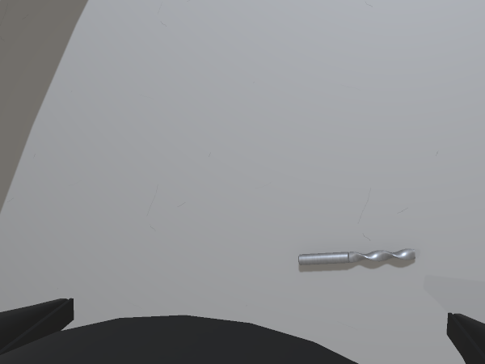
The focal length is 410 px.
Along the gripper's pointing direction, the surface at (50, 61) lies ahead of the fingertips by 9.4 inches.
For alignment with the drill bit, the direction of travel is right.
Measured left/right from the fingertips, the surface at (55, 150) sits 7.5 inches to the left.
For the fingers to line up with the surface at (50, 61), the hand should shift 7.8 inches to the left.
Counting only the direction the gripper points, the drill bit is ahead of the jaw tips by 5.9 inches.
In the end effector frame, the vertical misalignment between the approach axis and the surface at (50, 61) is 4.1 inches up.
